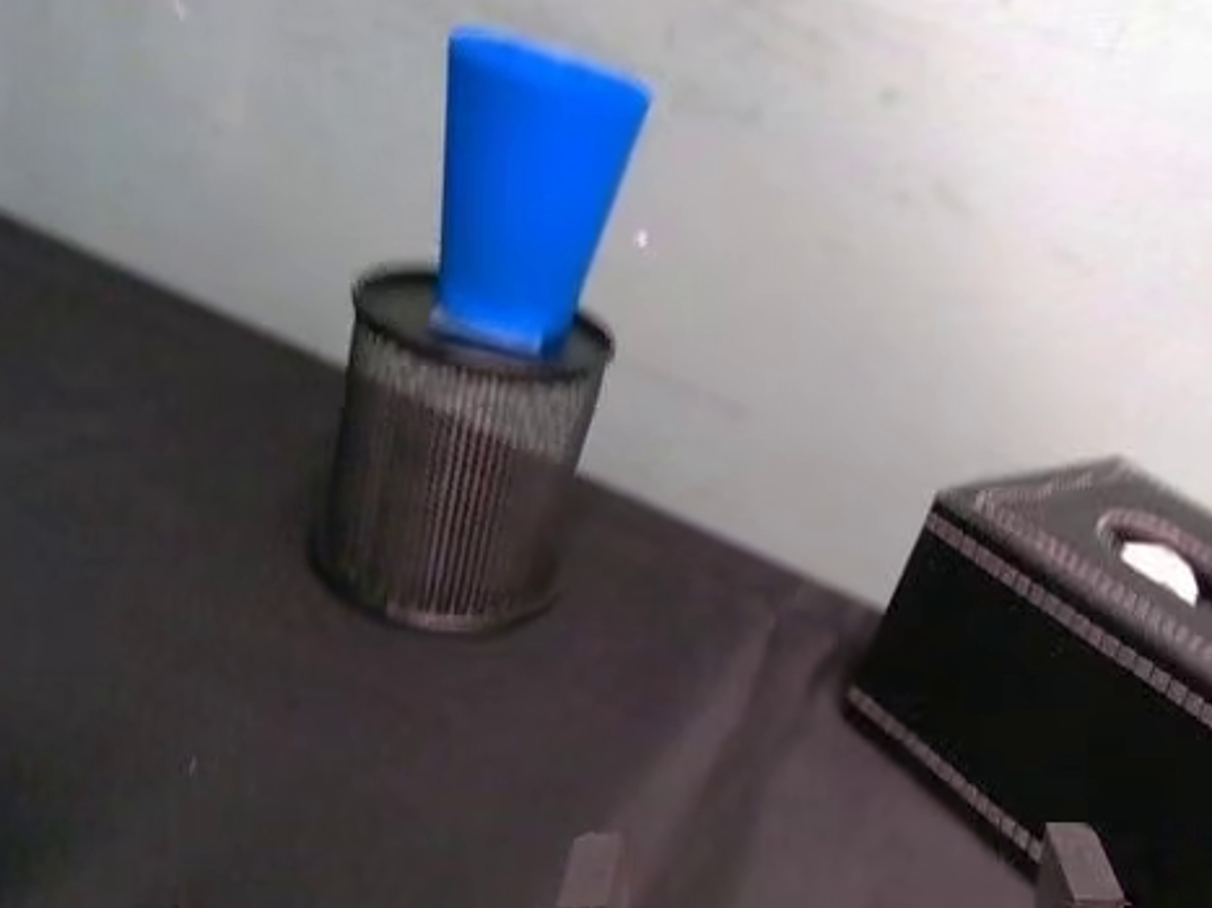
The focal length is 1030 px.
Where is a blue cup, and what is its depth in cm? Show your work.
Position in the image: (543, 123)
Edge pixels: (445, 176), (603, 226)
Size in pixels = √((603 - 445)² + (226 - 176)²) = 166 px
Real size ≈ 4.9 cm
Depth = focal length × real size / size in pixels = 1030 × 4.9 / 166 = 30.4 cm
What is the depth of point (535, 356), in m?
0.317
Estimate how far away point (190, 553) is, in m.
0.337
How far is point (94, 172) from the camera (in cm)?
83.4
